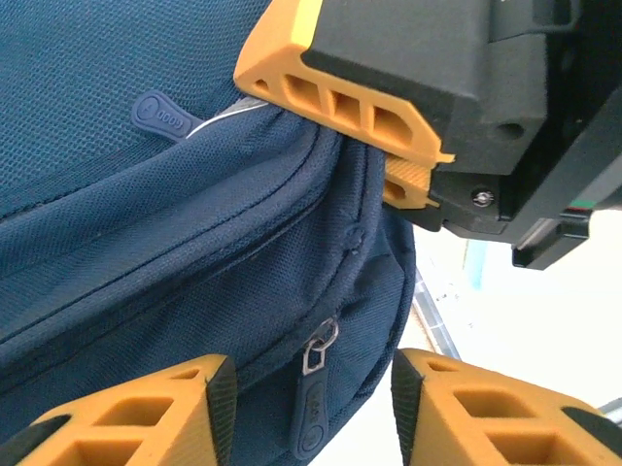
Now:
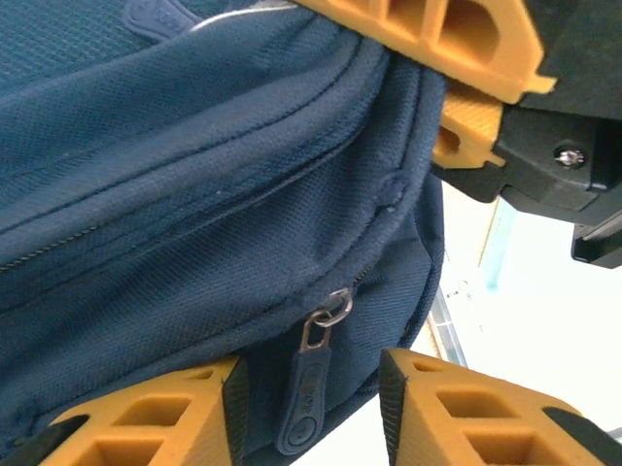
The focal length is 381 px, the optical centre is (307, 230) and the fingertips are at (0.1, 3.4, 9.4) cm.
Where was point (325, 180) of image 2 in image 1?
[304, 232]
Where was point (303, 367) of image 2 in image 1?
[307, 386]
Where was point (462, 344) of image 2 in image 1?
[455, 343]
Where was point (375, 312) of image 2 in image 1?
[360, 326]
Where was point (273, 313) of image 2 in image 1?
[276, 348]
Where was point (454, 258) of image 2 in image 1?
[438, 263]
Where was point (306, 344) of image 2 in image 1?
[307, 368]
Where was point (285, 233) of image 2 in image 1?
[278, 279]
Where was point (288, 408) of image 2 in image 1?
[298, 421]
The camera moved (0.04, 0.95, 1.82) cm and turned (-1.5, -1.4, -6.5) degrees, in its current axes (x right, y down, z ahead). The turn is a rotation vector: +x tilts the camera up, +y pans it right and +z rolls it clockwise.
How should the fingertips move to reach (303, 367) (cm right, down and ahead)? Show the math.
In image 1: (307, 386)
Lens distortion: small
Without the rotation = (307, 386) rotated by (1.5, 1.4, 6.5) degrees = (299, 374)
Disparity in y = 374 - 367 = 7 px, too small to triangulate
Depth by eye: about 8.9 cm
Right of the camera = (x - centre x) * depth / focal length = (303 - 307) * 8.9 / 381 = -0.1 cm
Down from the camera = (y - centre y) * depth / focal length = (367 - 230) * 8.9 / 381 = 3.2 cm
Offset = (right, down, depth) - fingertips = (-0.1, 3.2, 8.9) - (0.1, 3.4, 9.4) = (-0.2, -0.2, -0.5) cm
Between the fingers? yes
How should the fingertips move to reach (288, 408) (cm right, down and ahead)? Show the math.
In image 1: (298, 421)
Lens distortion: small
Without the rotation = (298, 421) rotated by (1.5, 1.4, 6.5) degrees = (287, 407)
Disparity in x = 287 - 288 = -1 px, too small to triangulate
Depth by eye: about 9.2 cm
Right of the camera = (x - centre x) * depth / focal length = (288 - 307) * 9.2 / 381 = -0.5 cm
Down from the camera = (y - centre y) * depth / focal length = (408 - 230) * 9.2 / 381 = 4.3 cm
Offset = (right, down, depth) - fingertips = (-0.5, 4.3, 9.2) - (0.1, 3.4, 9.4) = (-0.6, 0.9, -0.2) cm
Between the fingers? yes
